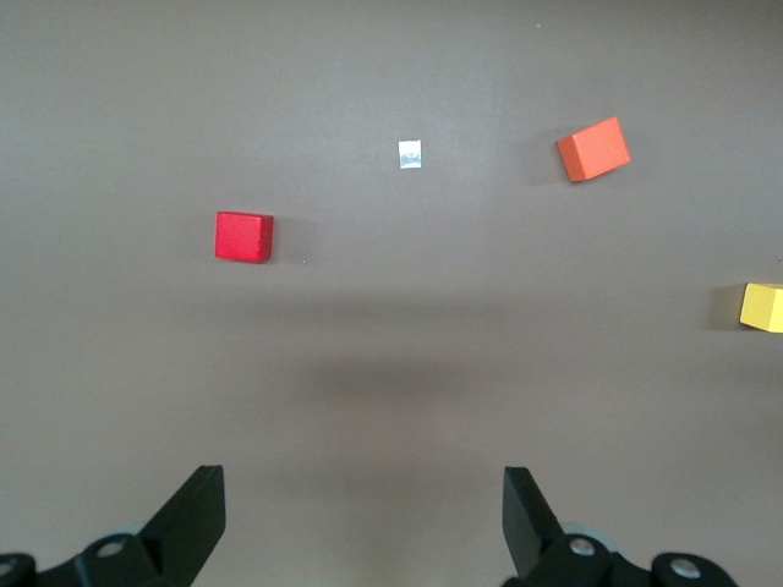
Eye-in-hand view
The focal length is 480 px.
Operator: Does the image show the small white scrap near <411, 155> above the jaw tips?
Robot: yes
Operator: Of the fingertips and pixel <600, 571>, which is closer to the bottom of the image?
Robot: pixel <600, 571>
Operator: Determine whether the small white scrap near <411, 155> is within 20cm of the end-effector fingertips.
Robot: no
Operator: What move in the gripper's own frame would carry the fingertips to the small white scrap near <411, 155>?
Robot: right 2.8cm; up 19.0cm; forward 38.5cm
